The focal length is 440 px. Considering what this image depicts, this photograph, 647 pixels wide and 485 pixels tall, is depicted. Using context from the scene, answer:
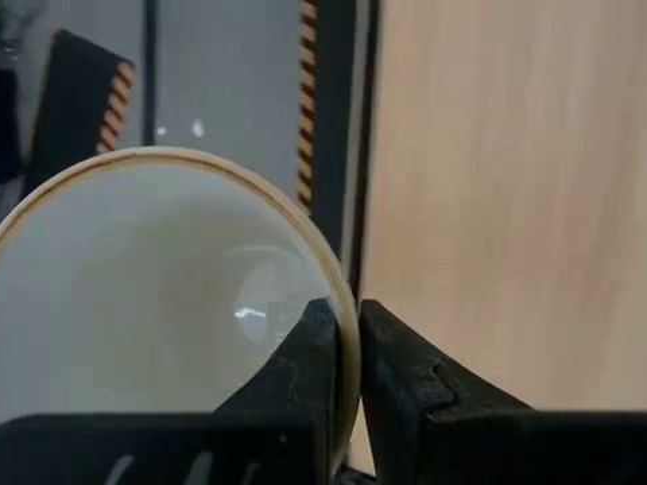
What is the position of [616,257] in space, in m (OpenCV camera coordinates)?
(0.150, 0.008, 0.226)

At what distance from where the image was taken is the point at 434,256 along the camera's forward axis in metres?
0.27

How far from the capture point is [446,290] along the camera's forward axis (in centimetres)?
26.5

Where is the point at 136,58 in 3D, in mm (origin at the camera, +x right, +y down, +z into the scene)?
(-695, -684, 1602)

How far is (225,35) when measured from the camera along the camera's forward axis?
4.575 feet

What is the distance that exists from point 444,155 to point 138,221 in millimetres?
190

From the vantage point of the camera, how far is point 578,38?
0.23m

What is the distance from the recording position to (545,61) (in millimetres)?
233

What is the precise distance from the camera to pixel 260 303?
0.444 feet

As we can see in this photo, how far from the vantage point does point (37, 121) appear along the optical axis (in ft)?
6.28

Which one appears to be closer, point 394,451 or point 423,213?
point 394,451

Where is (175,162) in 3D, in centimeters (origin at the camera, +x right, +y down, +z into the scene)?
(-3.5, -1.9, 10.2)

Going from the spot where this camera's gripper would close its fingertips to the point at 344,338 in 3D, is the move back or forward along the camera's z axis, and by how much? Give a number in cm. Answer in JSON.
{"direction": "back", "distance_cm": 2.0}

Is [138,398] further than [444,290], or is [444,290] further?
[444,290]

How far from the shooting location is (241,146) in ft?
4.59

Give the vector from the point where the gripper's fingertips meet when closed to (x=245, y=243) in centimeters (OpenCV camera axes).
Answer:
(-3.0, -2.0, 2.0)

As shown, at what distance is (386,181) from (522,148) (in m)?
0.08

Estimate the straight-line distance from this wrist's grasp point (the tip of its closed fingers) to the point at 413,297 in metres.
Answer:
0.17

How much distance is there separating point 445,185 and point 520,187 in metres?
0.04

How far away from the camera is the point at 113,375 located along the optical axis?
0.13 meters

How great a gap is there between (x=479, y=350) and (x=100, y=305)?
0.693ft

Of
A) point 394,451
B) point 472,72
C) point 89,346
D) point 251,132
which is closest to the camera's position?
point 394,451

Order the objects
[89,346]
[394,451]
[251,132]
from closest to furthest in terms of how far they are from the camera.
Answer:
[394,451] < [89,346] < [251,132]

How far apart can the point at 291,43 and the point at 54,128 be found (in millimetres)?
1222

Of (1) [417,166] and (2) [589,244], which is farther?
(1) [417,166]

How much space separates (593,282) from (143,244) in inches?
8.75

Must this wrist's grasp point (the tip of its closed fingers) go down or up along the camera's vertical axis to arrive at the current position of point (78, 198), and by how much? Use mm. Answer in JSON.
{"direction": "up", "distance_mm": 31}
